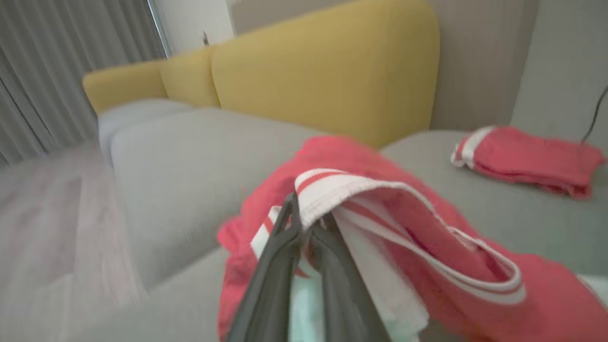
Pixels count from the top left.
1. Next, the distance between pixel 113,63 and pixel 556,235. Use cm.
My estimate is 358.8 cm.
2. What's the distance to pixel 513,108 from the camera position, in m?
Its depth is about 0.690 m.
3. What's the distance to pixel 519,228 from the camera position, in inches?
Close to 9.5 in.
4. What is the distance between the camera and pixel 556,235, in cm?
The depth is 22.7 cm.
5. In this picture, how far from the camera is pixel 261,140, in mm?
That's 680 mm.
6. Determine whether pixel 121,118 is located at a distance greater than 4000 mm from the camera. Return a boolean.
False
